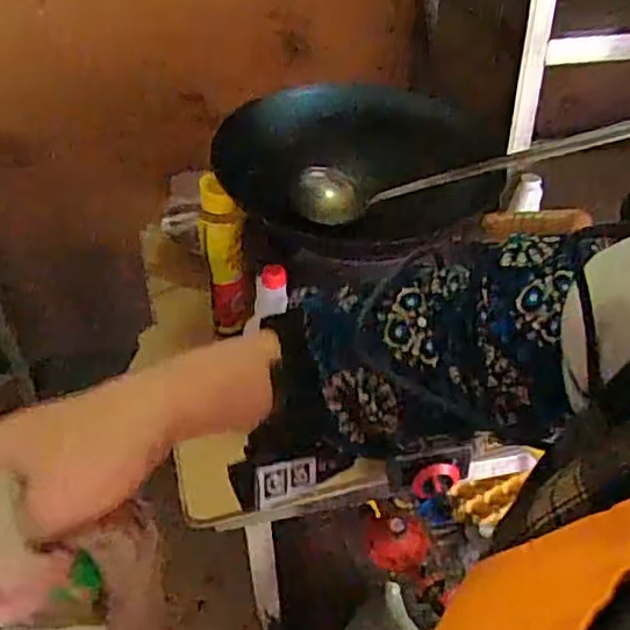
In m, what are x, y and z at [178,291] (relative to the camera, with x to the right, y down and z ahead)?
(-0.218, -0.038, 1.157)

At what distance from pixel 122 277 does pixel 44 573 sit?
1400 millimetres

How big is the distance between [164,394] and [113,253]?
4.376ft

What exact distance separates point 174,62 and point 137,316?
59.8cm

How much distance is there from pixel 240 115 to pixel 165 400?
2.171 ft

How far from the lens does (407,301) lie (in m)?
0.393

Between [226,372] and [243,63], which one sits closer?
[226,372]

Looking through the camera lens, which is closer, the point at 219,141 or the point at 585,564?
the point at 585,564

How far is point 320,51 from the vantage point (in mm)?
1440

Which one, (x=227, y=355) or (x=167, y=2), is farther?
(x=167, y=2)

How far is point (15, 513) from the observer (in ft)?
1.096

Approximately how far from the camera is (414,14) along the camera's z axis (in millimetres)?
1444

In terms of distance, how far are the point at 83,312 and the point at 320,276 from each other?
923mm

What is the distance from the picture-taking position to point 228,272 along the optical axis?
1013 millimetres

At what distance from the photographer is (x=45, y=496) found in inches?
13.50

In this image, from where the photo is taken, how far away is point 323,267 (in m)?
0.863

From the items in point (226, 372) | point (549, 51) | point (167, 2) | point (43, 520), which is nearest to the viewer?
point (43, 520)

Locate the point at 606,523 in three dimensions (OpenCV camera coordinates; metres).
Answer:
(0.101, 0.072, 0.236)

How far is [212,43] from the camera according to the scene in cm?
136.1

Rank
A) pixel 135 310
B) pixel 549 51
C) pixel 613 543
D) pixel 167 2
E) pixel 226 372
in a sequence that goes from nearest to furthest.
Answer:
pixel 613 543 < pixel 226 372 < pixel 549 51 < pixel 167 2 < pixel 135 310

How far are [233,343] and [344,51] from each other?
3.974 ft

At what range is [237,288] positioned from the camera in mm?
1027

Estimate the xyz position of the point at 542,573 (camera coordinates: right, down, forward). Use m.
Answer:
(0.084, 0.096, 0.253)
